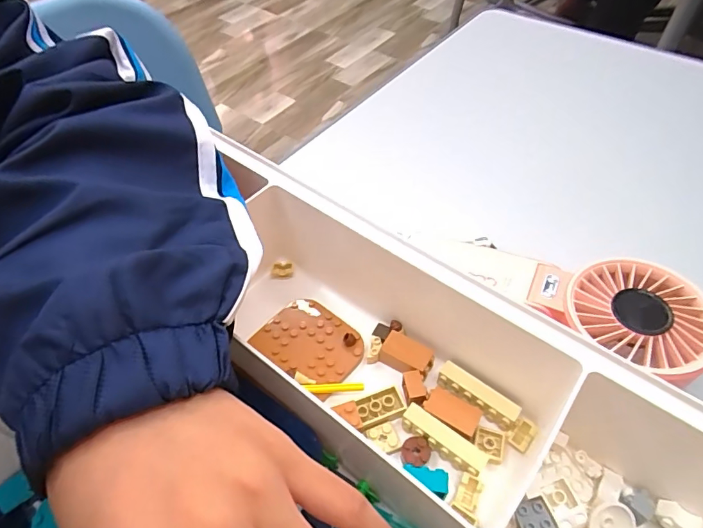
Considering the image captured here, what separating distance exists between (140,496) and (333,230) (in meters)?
0.179

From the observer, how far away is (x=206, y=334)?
0.179 metres

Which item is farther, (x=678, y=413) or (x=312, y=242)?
(x=312, y=242)

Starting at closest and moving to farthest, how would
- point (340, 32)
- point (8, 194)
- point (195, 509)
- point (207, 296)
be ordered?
1. point (195, 509)
2. point (207, 296)
3. point (8, 194)
4. point (340, 32)

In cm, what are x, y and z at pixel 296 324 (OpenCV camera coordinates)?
(-3.6, 3.9, 30.1)

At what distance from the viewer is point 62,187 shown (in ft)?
0.665

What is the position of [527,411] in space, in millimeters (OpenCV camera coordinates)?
(98, 82, 256)

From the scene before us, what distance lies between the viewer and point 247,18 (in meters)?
1.937

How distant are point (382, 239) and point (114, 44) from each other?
203 mm

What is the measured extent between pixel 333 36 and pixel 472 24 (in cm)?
137.8

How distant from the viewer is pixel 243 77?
1.728 meters

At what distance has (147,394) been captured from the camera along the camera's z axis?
0.504ft

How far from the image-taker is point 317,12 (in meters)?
1.918

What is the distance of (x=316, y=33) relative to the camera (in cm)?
181.3

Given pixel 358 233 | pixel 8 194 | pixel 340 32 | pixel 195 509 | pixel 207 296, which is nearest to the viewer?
pixel 195 509

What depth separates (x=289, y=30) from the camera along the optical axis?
73.57 inches

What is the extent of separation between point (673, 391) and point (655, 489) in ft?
0.212

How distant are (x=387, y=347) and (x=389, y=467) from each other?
0.315 feet

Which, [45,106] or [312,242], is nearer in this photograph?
[45,106]

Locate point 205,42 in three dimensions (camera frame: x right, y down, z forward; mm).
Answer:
(-569, -861, 1797)

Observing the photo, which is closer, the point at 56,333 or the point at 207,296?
the point at 56,333

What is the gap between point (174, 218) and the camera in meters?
0.211
